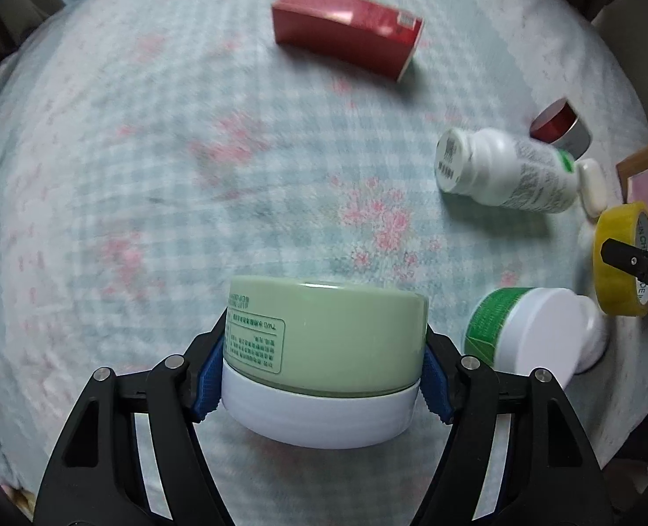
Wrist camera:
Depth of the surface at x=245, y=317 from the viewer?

3.1 in

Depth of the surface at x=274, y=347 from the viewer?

2.8 in

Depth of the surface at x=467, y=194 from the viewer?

5.7 in

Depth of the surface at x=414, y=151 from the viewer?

6.3 in

